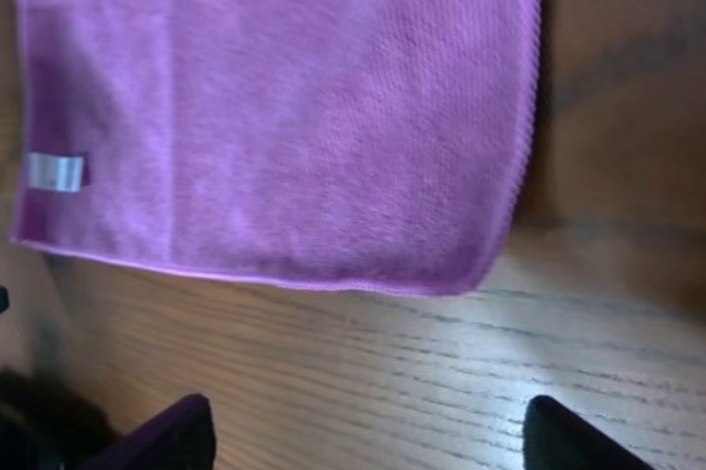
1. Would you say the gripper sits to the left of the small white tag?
No
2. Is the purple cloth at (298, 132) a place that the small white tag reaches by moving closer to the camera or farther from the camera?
Closer
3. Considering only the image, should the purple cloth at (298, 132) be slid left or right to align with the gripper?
Right
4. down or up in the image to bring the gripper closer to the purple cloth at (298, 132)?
Up
